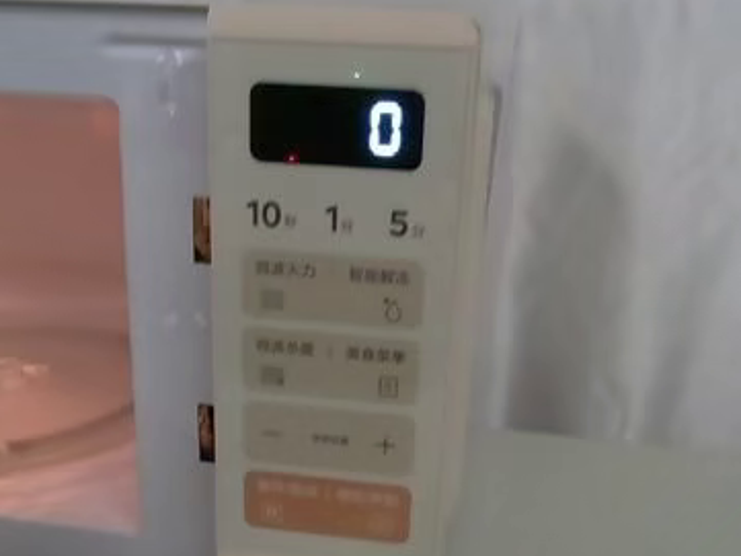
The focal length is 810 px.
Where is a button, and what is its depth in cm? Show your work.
Location: (288, 435)
Edges: (245, 432), (413, 446)
Apparent size = sqrt((413 - 245)^2 + (446 - 432)^2) = 169 px
Physical size ≈ 5.6 cm
Distance = focal length * physical size / apparent size = 810 * 5.6 / 169 = 26.8 cm
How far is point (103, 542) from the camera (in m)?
0.321
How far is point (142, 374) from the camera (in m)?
0.272
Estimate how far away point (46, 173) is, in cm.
57.9
